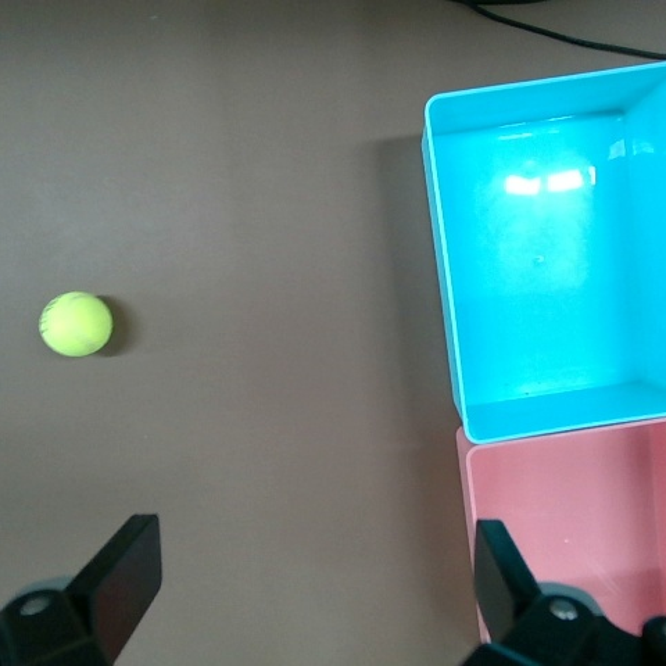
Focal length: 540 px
(1) Any idea how far the pink bin seen at (608, 509) is from the tennis ball seen at (74, 319)? Report lengths in centimetres. A rough figure will do. Leave out the unit.
Solution: 62
(2) What distance is the blue bin seen at (565, 186) from the camera at? Report lengths in centimetres. A rough figure will do. Leave out the unit.
Solution: 58
(3) Looking at the picture, what's the actual width of the tennis ball? Report lengths in centimetres. A rough figure will do. Leave out the unit.
Solution: 7
(4) What depth would a depth sensor at the camera report for the pink bin seen at (608, 509)? Report lengths in centimetres. A rough figure will do. Leave out the unit.
Solution: 62
(5) depth of the tennis ball
Report lengths in centimetres. A rough figure will do. Leave out the unit.
Solution: 54
